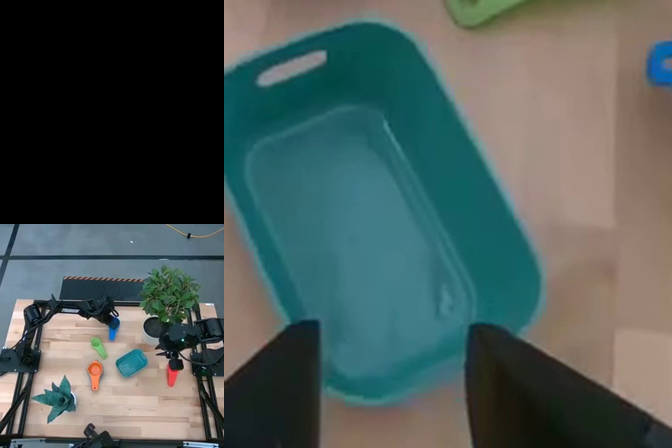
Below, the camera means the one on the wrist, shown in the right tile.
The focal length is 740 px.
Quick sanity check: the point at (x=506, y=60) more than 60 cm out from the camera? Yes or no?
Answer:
no
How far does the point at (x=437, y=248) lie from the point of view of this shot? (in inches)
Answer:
Depth: 14.0 in.
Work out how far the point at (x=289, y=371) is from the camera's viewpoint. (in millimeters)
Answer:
Looks like 81 mm.
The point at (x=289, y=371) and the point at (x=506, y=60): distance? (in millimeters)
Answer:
Roughly 335 mm.
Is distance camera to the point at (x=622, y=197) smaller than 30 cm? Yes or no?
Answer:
no
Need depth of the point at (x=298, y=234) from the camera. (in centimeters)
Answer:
Approximately 34.4 cm.
